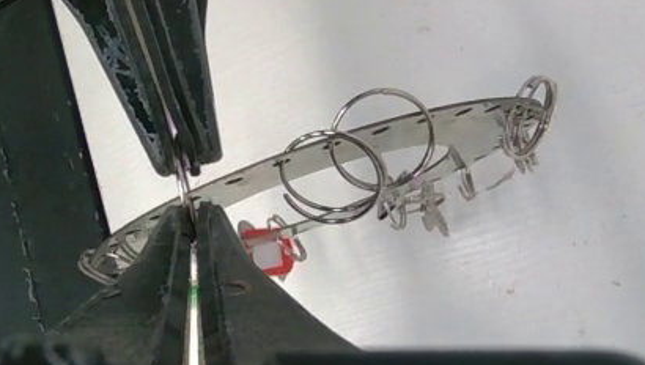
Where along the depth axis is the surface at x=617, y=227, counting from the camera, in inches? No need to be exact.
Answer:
14 in
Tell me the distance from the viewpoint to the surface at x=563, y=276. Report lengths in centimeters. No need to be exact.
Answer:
36 cm
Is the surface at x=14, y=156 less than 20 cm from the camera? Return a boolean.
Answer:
false
